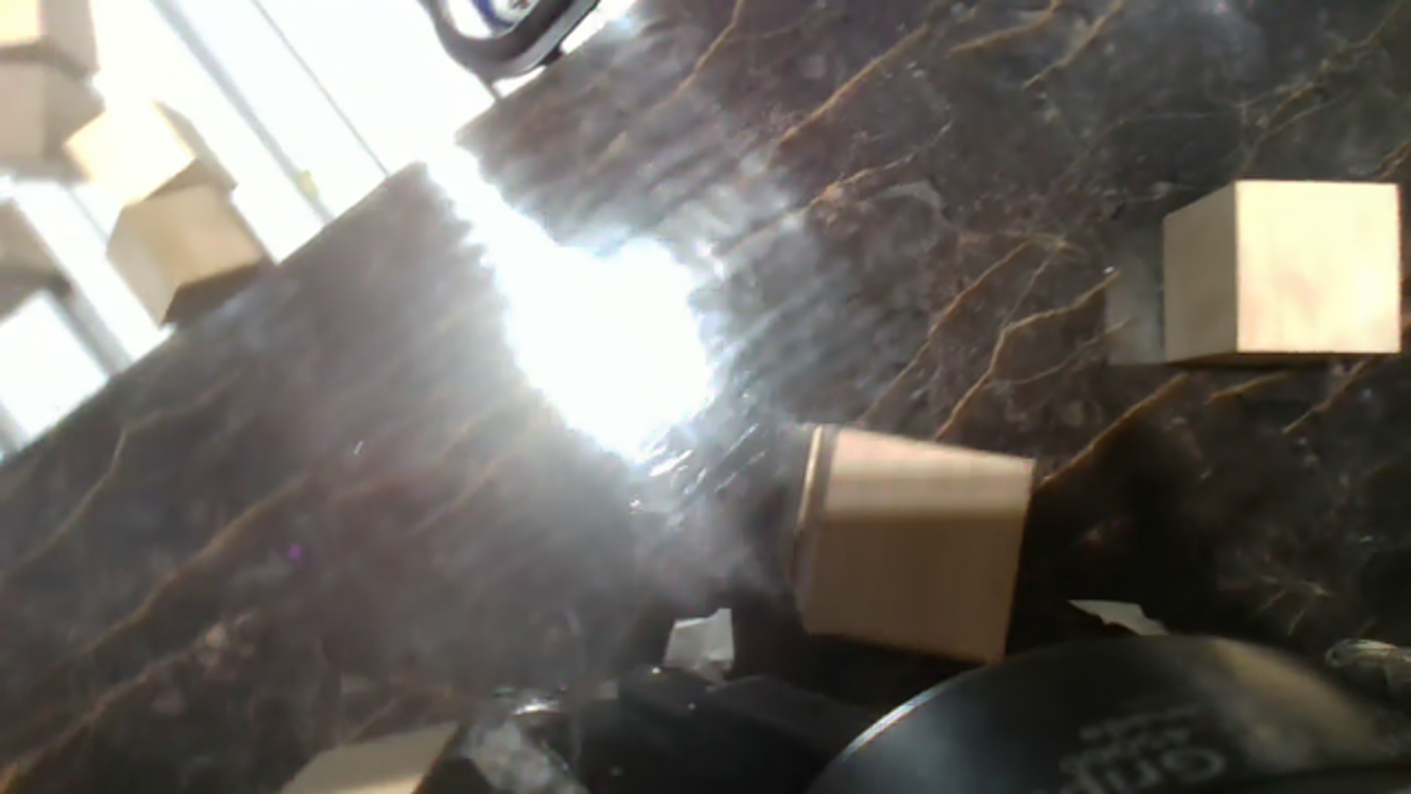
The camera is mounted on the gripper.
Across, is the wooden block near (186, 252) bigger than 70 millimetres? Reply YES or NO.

NO

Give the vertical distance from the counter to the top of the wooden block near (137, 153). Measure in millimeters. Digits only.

26

